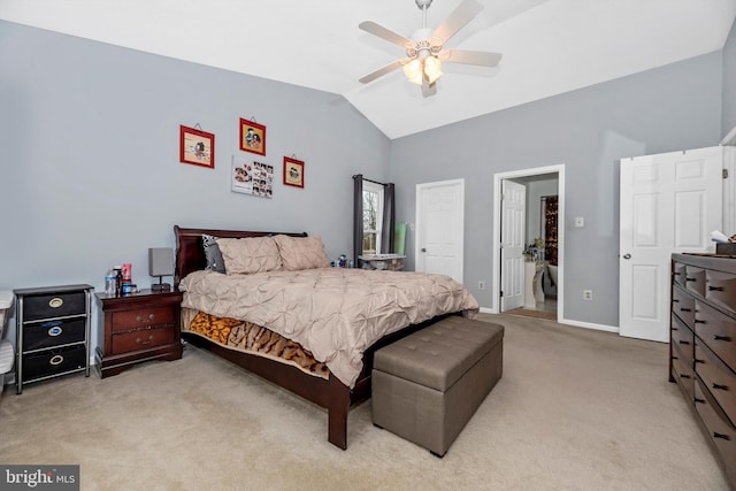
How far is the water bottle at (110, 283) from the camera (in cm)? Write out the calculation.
Edge pixels: (110, 268), (109, 295)
Actual size ≈ 22.2 cm
Size in pixels = sqrt((110 - 109)^2 + (295 - 268)^2) = 27 px
Focal length ≈ 320 px
Distance from the camera = focal length * actual size / size in pixels = 320 * 22.2 / 27 = 263.1 cm
